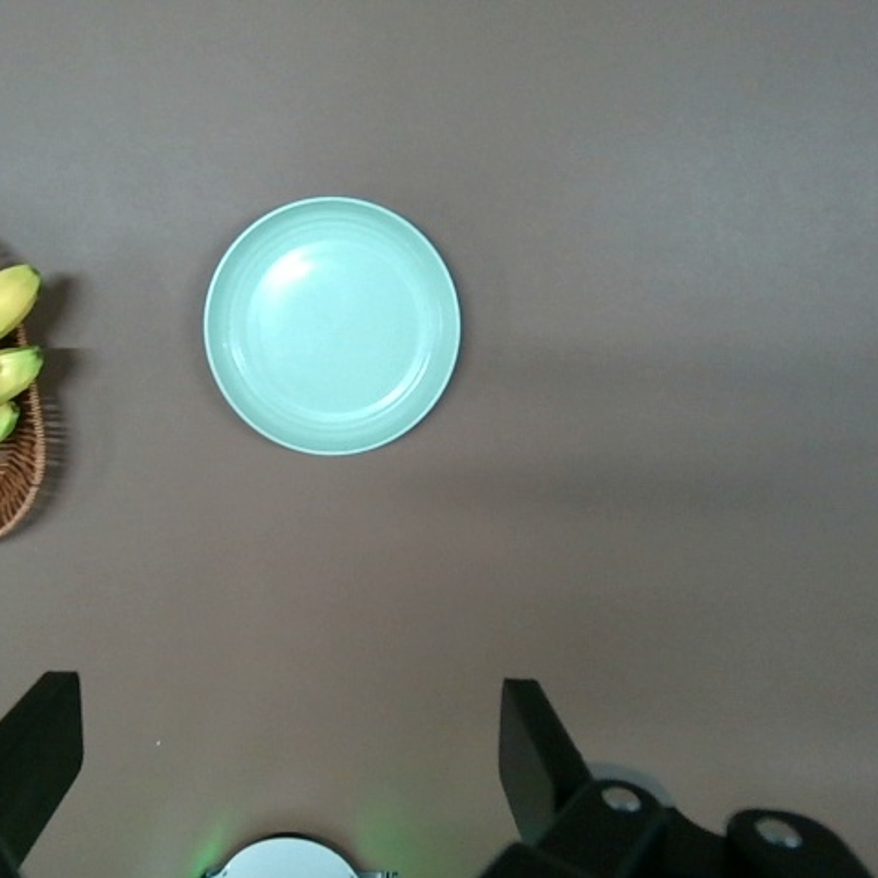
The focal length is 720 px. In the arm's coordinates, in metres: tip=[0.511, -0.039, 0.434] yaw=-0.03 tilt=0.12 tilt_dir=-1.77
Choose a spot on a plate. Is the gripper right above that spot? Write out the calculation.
Plate: at (334, 326)
Spot straight below the gripper: (335, 416)
Gap right in the image ≈ 0.001 m
Gap up in the image ≈ 0.073 m
Image right, in the arm's axes = (cos(yaw), sin(yaw)) = (cos(-0.03), sin(-0.03)) = (1.000, -0.030)
Image up, in the arm's axes = (-sin(yaw), cos(yaw)) = (0.030, 1.000)
Move = gap right × image right + gap up × image up = 0.001 × (1.000, -0.030) + 0.073 × (0.030, 1.000) = (0.003, 0.073) m
New position = tip + move = (0.511, -0.039) + (0.003, 0.073) = (0.514, 0.034) m
Length of the move = √(0.003² + 0.073²) = 0.073 m
Lined up (within 0.02 m)? 0.073 ≥ 0.02, so no
